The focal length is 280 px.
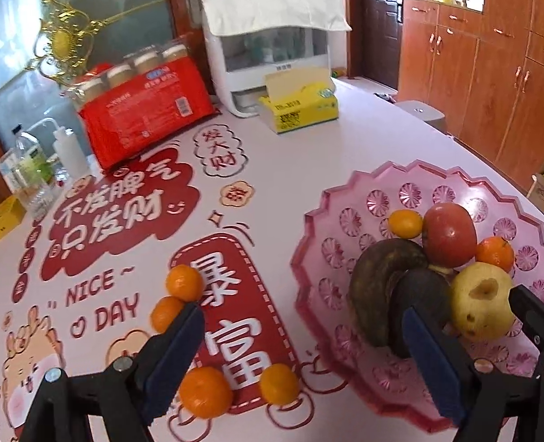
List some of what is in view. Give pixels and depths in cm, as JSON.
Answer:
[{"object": "pink plate", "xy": [396, 181], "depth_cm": 28.2}, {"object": "worktop", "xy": [347, 119], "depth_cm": 52.2}]

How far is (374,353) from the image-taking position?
0.570ft

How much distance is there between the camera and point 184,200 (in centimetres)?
40.3

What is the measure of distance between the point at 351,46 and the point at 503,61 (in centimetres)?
206.3

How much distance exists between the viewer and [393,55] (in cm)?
232.0

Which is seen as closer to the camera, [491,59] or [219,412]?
[219,412]

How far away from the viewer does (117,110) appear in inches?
18.27

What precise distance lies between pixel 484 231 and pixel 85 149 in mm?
813

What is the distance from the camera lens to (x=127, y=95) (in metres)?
0.465

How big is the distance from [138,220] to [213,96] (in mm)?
396

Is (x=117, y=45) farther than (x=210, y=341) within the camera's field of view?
Yes

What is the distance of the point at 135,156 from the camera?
21.38 inches

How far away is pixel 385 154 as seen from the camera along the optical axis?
42.0 centimetres

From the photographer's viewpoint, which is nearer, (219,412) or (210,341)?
(219,412)

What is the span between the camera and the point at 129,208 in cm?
41.3

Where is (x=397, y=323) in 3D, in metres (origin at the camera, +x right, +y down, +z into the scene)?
(0.094, 0.078, 0.183)

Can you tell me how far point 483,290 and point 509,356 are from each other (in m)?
0.067

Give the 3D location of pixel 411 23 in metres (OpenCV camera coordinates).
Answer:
(0.972, -1.497, 1.460)
